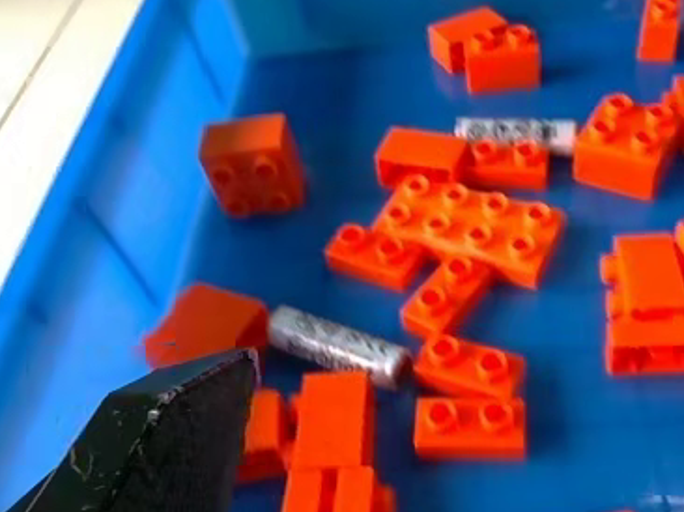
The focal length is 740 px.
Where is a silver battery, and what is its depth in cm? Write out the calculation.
Pixel: (339, 348)
Opposite edges: (329, 369), (344, 325)
Span in pixels = √((344 - 329)² + (369 - 325)²) = 46 px
Physical span ≈ 1.4 cm
Depth = focal length × physical span / span in pixels = 740 × 1.4 / 46 = 22.5 cm
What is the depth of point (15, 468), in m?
0.171
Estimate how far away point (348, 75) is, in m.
0.333
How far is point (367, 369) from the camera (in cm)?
21.4
